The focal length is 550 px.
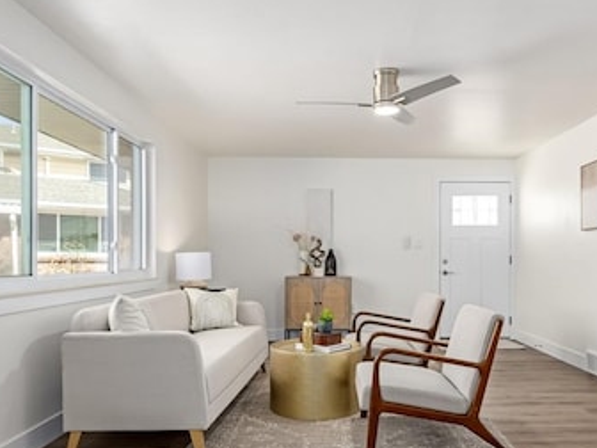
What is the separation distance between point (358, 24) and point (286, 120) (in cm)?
224

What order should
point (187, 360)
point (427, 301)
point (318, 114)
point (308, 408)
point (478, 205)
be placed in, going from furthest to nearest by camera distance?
point (478, 205)
point (318, 114)
point (427, 301)
point (308, 408)
point (187, 360)

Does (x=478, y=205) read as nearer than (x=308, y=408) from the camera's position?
No

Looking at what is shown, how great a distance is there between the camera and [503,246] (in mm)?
7110

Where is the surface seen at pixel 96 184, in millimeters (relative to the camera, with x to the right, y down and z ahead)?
(-1583, -302, 4558)

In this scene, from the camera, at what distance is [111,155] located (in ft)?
15.6

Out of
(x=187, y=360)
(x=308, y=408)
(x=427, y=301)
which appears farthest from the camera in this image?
(x=427, y=301)

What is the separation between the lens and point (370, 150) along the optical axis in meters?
6.74

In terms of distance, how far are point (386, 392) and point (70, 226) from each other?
99.9 inches

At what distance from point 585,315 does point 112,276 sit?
4.28 metres

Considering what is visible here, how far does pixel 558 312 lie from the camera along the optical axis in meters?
5.64

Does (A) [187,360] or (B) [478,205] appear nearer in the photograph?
(A) [187,360]

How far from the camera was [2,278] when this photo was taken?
3087mm

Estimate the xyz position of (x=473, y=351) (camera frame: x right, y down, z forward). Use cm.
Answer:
(100, 73, 299)

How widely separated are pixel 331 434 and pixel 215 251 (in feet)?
14.4

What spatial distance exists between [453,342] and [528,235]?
392 cm

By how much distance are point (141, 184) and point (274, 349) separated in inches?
92.0

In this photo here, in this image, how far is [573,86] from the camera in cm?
414

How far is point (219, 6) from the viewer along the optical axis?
3011 mm

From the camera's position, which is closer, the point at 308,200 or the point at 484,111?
the point at 484,111

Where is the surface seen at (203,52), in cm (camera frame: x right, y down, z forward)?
(-59, -108, 367)

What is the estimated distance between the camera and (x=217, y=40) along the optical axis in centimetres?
345

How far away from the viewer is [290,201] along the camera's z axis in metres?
7.30
